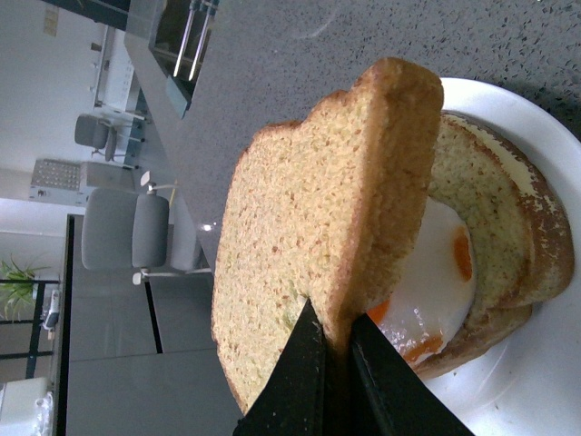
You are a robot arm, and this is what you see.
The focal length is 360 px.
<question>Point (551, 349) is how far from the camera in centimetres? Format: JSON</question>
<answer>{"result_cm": 13.5}</answer>
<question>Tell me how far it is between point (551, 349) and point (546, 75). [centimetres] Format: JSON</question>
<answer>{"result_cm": 11.6}</answer>
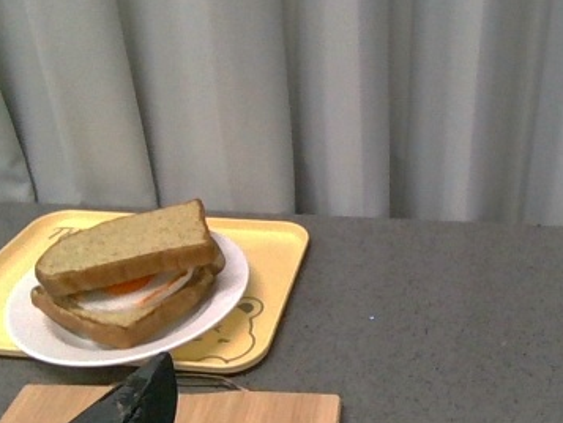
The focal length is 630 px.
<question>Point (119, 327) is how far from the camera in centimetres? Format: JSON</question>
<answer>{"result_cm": 50.7}</answer>
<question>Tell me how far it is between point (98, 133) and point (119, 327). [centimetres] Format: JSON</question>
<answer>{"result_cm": 29.9}</answer>
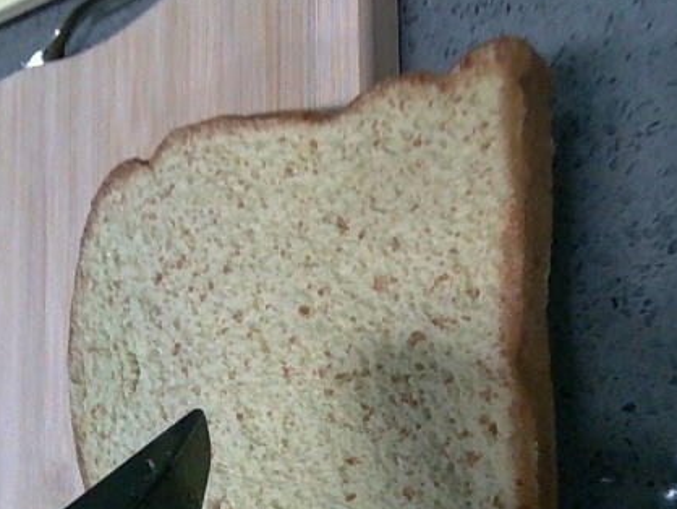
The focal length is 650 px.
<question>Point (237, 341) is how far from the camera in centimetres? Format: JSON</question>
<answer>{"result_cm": 15.0}</answer>
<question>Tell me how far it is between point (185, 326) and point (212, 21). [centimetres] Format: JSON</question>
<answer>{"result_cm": 8.9}</answer>
